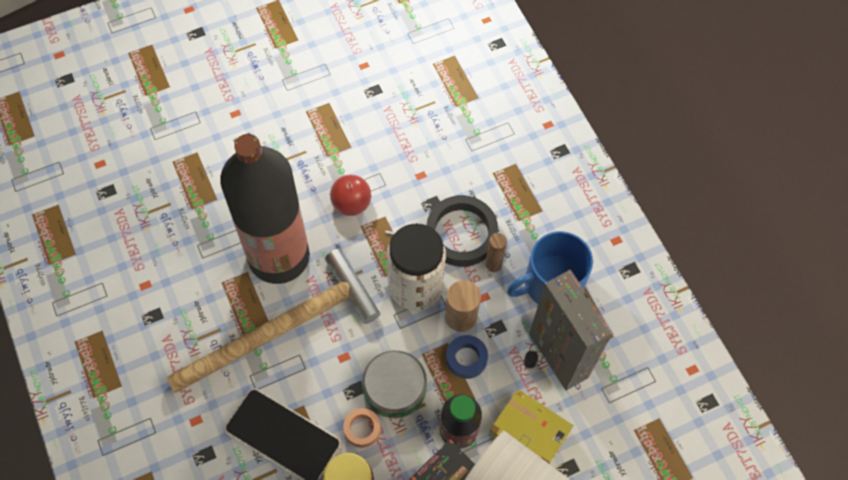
Q: depth of point (x=217, y=140) relative to the jar at (x=416, y=266), how much more
A: 0.23 m
Q: How far away from the viewer does the box at (x=569, y=330) sit?
A: 1.24 m
Q: What is the distance between the camera and point (x=236, y=45)?
A: 1.60 m
Q: depth of point (x=544, y=123)
A: 1.54 m
Q: the camera and point (x=59, y=132) more than 2 m apart? True or false?
A: false
